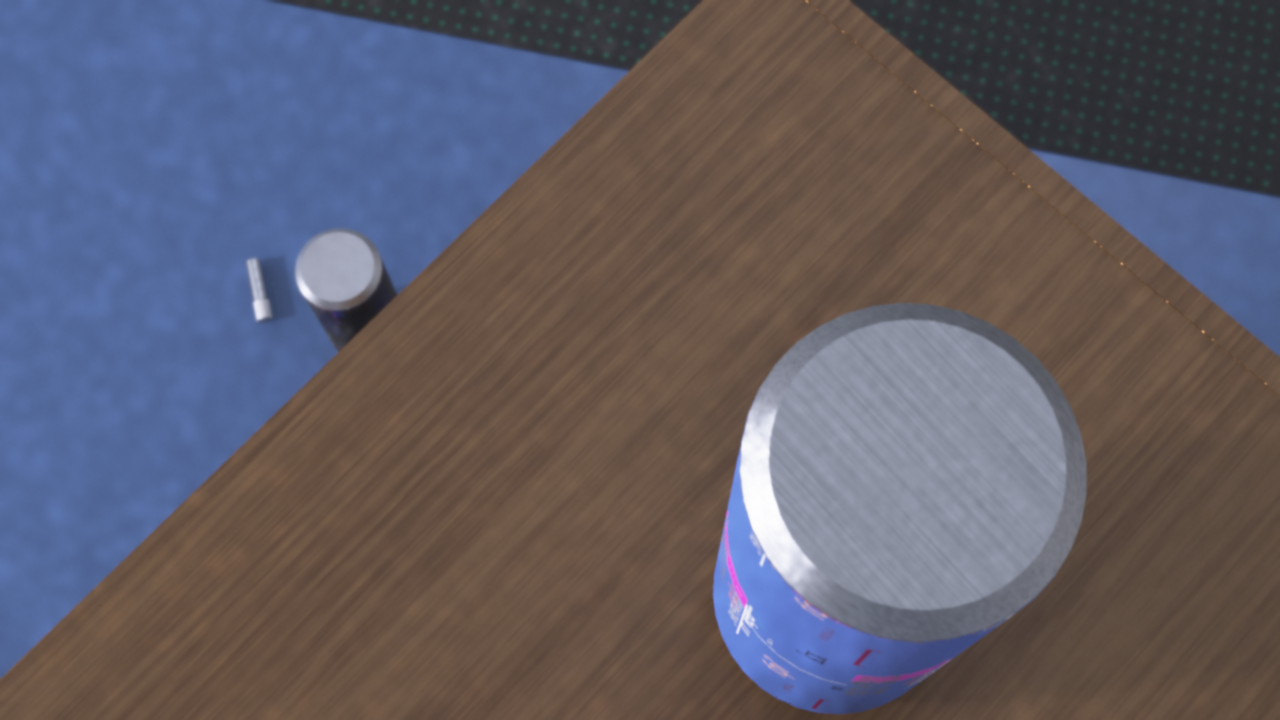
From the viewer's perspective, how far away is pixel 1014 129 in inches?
89.16

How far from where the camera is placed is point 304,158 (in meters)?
1.25

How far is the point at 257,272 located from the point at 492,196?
0.557 feet

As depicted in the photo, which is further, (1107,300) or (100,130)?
(100,130)

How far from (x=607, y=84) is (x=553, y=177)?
2.791 feet

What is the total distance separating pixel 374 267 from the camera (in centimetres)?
108.3

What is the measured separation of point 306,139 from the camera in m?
1.25

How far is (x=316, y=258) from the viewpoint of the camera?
3.558ft

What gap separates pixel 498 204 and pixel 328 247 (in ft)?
2.24

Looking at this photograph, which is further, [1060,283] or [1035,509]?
[1060,283]

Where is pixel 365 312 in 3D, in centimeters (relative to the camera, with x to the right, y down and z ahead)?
(-17.0, -2.9, 109.8)

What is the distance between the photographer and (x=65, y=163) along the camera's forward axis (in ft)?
4.09

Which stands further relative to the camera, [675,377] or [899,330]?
[675,377]

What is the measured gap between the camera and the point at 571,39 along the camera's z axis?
2.30 metres

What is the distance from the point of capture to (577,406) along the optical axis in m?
0.41

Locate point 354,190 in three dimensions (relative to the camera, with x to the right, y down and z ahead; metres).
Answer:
(-0.200, -0.119, 1.240)

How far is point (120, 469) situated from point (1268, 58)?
1667 millimetres
